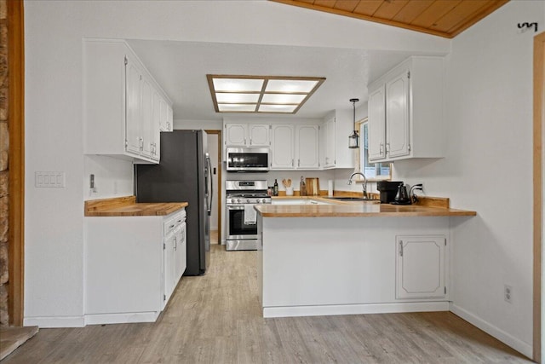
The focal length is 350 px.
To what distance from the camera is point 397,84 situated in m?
3.36

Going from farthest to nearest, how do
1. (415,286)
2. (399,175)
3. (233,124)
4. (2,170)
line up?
1. (233,124)
2. (399,175)
3. (415,286)
4. (2,170)

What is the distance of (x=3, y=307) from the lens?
256 centimetres

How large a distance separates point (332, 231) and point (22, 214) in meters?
2.36

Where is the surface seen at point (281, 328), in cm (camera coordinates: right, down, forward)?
(7, 109, 265)

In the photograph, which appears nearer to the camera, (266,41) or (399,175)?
(266,41)

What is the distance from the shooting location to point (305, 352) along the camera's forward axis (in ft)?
7.48

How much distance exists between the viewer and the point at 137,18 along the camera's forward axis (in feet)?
8.93

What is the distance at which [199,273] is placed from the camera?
413 centimetres

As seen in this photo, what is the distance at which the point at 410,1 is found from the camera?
8.46 feet

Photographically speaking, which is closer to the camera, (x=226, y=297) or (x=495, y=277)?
(x=495, y=277)

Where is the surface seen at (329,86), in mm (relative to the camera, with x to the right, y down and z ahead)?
(659, -1093, 4062)

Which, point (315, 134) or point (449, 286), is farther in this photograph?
point (315, 134)

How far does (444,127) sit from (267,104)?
245cm

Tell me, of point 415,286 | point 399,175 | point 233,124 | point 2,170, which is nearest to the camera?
point 2,170

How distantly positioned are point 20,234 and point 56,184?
432mm

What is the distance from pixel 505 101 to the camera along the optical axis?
8.04 ft

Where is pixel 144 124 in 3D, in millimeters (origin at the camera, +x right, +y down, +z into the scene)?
(-1227, -546, 3393)

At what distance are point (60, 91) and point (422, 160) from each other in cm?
318

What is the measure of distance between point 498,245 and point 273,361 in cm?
176

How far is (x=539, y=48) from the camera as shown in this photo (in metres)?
2.18

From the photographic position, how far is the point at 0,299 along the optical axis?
8.39ft

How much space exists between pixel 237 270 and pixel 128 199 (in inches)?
62.2
